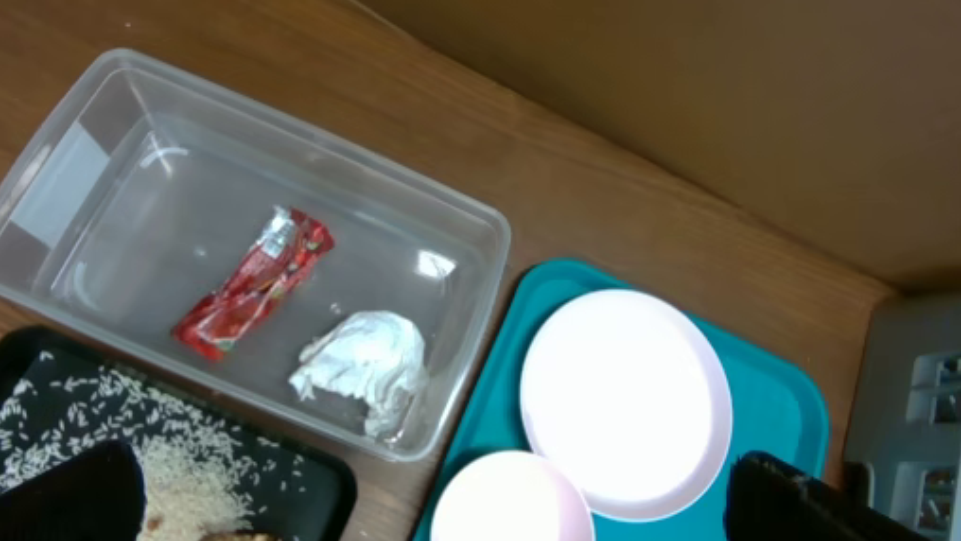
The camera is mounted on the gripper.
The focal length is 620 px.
how far to the black tray at x=307, y=500 from gripper tips in each direction
[centimeters] Leave out the unit. Count right and up and forward as positive.
Answer:
-9.8, -29.3, 26.3
Would the gripper still be short of the red wrapper at x=294, y=241 after advancing 50 cm in the direction it points? True or false?
Answer:
false
How far left or right of the fingertips is the red wrapper at x=294, y=241, in centimeters? Leave out the unit. Use signs: + is right.
Answer:
-11.3
